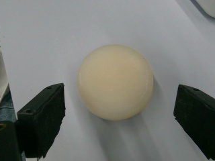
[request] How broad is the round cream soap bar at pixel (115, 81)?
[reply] Somewhere near 6.1 centimeters.
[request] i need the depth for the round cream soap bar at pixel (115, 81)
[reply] It's 11.5 centimeters away.
